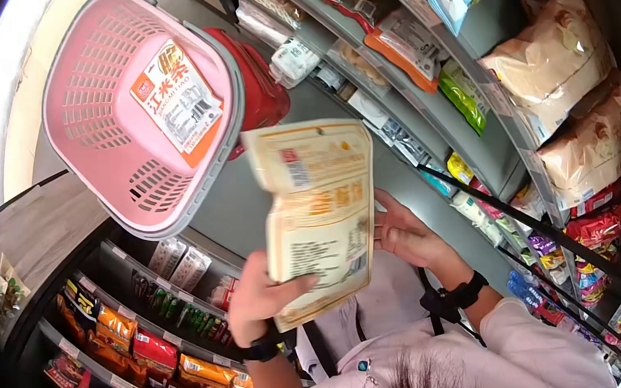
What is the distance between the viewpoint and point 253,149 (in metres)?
0.219

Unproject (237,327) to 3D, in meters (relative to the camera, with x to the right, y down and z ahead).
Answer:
(-0.088, 0.152, 0.255)

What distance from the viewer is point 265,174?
0.221 metres

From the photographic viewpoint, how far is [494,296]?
26.4 centimetres

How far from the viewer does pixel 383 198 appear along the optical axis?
1.064 feet

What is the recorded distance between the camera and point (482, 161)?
51.4 cm

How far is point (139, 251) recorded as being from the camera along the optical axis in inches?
37.13

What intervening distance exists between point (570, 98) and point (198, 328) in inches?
45.19

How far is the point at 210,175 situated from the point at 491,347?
41.6cm

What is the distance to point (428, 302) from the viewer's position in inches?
12.93

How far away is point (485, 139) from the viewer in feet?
1.642

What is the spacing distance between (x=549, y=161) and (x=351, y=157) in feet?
0.984

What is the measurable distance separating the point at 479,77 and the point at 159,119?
616 mm

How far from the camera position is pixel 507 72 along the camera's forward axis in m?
0.189

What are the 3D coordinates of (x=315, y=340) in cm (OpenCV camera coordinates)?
(0.0, 28.0, 42.7)

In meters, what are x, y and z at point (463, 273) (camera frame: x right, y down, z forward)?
(0.200, 0.110, 0.282)

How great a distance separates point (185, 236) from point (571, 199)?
1.218m

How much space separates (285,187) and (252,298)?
12.6 centimetres
